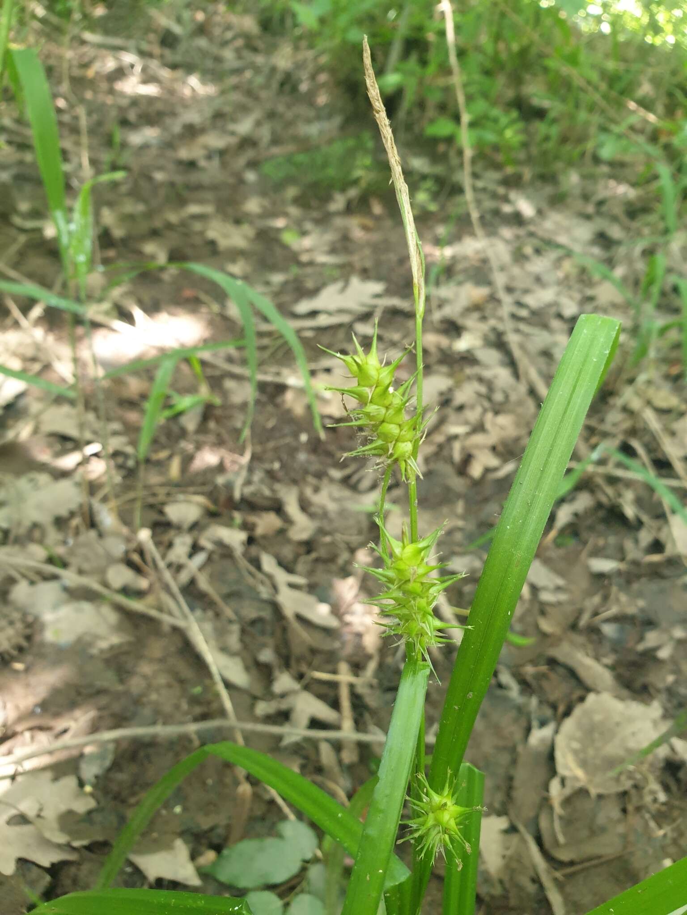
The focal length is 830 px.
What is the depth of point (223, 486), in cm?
35.3
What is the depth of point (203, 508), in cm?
34.3
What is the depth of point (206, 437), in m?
0.376
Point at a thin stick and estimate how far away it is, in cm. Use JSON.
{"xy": [215, 676], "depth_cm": 27.9}
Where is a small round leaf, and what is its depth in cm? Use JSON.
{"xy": [256, 863], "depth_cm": 23.2}
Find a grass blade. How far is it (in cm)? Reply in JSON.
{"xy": [519, 539], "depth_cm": 16.6}
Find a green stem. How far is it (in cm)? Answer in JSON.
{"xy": [418, 416], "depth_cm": 14.0}
